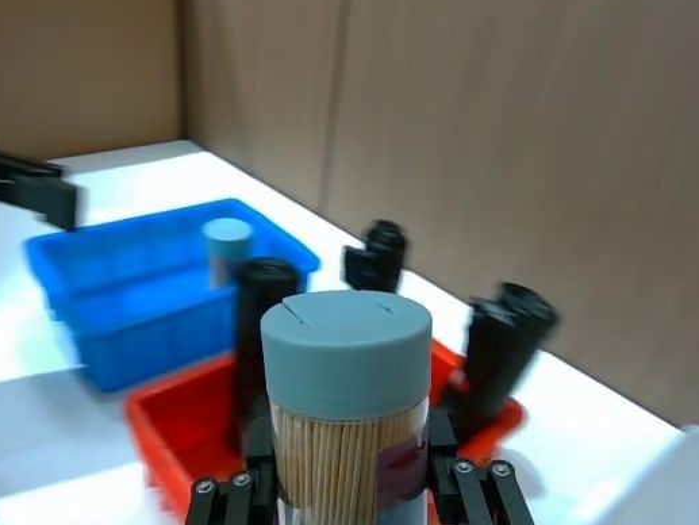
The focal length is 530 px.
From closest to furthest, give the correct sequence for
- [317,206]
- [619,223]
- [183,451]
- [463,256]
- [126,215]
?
1. [183,451]
2. [619,223]
3. [463,256]
4. [126,215]
5. [317,206]

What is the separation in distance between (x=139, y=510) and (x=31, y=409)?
5.44 inches

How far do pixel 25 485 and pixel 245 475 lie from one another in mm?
321

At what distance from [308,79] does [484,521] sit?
0.679 m

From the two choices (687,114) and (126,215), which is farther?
(126,215)

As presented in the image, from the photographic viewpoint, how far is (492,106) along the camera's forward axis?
55.0cm

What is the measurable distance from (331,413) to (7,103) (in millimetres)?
843

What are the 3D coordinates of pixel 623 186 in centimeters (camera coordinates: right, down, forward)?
(24.6, -6.9, 48.2)

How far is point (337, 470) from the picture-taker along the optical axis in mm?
131

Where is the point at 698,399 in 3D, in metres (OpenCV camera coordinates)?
(0.319, 0.126, 0.490)

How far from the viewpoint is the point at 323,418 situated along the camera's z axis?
12.7 centimetres

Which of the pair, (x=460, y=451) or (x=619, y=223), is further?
(x=619, y=223)

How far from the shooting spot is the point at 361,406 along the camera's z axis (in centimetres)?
12.5

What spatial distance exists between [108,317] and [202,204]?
0.528 ft

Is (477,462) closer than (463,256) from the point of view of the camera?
Yes

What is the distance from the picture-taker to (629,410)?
52.5 centimetres

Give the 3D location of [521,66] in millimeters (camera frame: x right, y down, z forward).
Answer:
(165, -189, 517)

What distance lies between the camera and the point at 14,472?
374 millimetres

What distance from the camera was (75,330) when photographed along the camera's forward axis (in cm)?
41.9

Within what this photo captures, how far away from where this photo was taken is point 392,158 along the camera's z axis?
2.175 feet

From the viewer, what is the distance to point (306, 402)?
0.128m

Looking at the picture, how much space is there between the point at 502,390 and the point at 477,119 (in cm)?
31.4

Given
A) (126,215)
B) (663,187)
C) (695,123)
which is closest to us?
(695,123)
